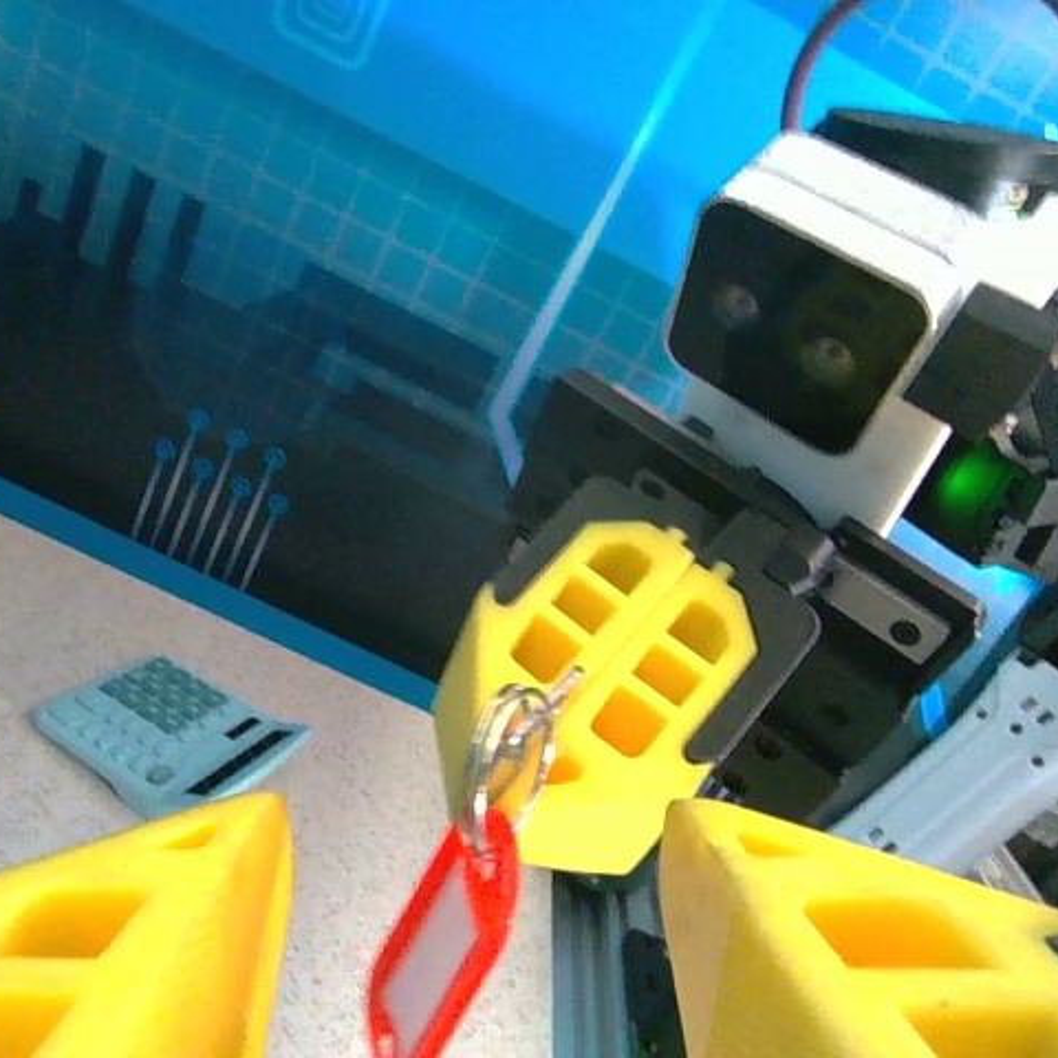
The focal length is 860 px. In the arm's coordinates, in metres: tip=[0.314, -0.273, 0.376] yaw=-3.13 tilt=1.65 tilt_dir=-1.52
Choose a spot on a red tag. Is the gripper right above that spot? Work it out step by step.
Red tag: at (446, 942)
Where the gripper would land: below the picture
Error right in the picture ≈ 0.007 m
Error up in the picture ≈ 0.011 m
Picture right, in the arm's axes = (cos(yaw), sin(yaw)) = (cos(-3.13), sin(-3.13)) = (-1.000, -0.012)
Picture up, in the arm's axes = (-sin(yaw), cos(yaw)) = (0.012, -1.000)
Move = error right · picture right + error up · picture up = 0.007 · (-1.000, -0.012) + 0.011 · (0.012, -1.000) = (-0.007, -0.011) m
Goal = tip + move = (0.314, -0.273) + (-0.007, -0.011) = (0.307, -0.284) m
Length of the move = √((-0.007)² + (-0.011)²) = 0.013 m
Lined up (within 0.02 m)? 0.013 < 0.02, so yes
